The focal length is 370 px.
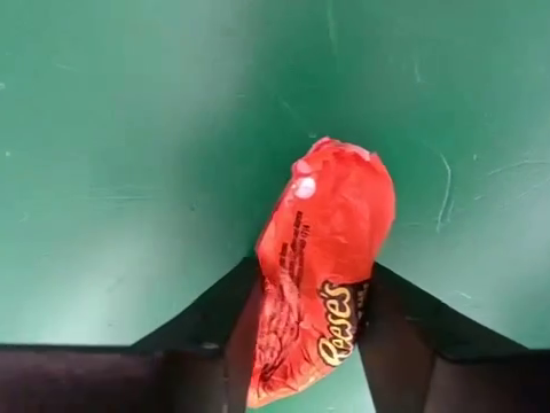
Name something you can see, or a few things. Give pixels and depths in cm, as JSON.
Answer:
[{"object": "orange-red candy wrapper", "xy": [322, 286], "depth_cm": 8.9}]

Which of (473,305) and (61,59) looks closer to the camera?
(61,59)

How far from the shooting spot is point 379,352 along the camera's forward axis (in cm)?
8.0

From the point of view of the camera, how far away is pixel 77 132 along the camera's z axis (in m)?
0.096

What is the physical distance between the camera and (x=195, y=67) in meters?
0.090

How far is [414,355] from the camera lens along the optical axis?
0.065m

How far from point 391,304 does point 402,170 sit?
0.039 m

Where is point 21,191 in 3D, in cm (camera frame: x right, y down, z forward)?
(-7.4, -0.4, 10.3)

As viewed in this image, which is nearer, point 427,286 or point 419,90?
point 419,90

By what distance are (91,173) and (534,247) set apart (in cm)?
12.6

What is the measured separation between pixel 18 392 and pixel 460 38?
0.338ft

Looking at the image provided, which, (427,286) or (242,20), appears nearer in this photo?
(242,20)

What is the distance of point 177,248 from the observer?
0.110 metres

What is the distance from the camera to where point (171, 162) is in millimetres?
99

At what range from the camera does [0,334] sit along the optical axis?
12.4cm

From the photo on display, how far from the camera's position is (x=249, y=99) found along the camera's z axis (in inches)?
3.66

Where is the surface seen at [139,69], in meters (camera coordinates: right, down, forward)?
(-0.034, -0.034, 0.090)

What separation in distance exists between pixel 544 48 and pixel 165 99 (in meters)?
0.090
